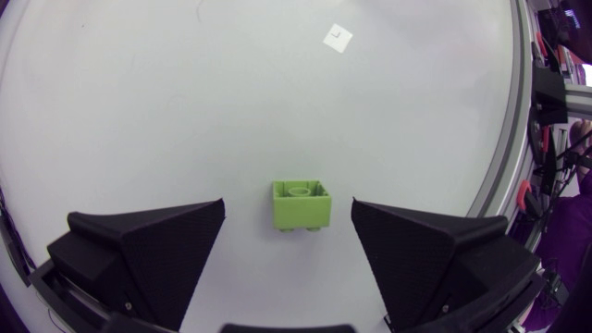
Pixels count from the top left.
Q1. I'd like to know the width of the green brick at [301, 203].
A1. To fit around the green brick at [301, 203], the fingers should spread 1.2 inches.

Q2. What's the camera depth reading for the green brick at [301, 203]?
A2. Seen from the camera, the green brick at [301, 203] lies at a depth of 4.3 inches.

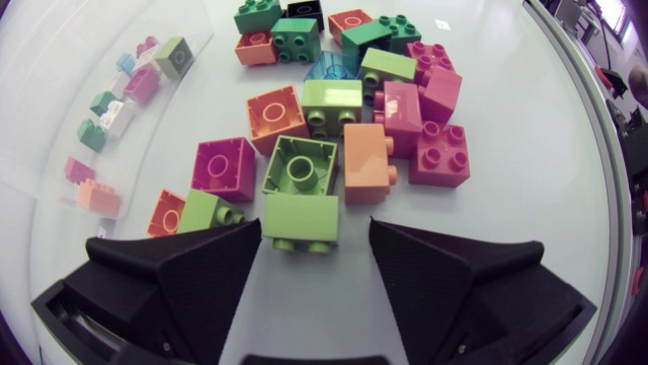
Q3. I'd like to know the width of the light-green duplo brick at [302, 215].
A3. To fit around the light-green duplo brick at [302, 215], the fingers should spread 0.8 inches.

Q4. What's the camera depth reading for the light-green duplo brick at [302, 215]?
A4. Seen from the camera, the light-green duplo brick at [302, 215] lies at a depth of 3.7 inches.

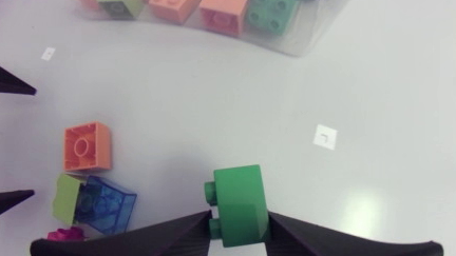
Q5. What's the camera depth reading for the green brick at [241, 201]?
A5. Seen from the camera, the green brick at [241, 201] lies at a depth of 3.8 inches.

